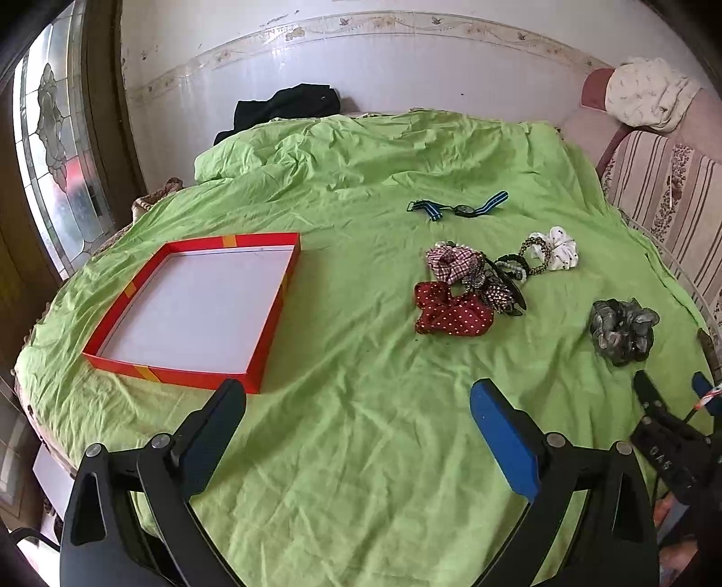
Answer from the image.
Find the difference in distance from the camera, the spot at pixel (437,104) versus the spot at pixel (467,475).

Around 565 mm deeper.

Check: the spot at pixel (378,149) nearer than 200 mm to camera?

No

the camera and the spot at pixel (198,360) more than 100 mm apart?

Yes

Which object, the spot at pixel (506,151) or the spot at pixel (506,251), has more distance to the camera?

The spot at pixel (506,151), it's more distant.

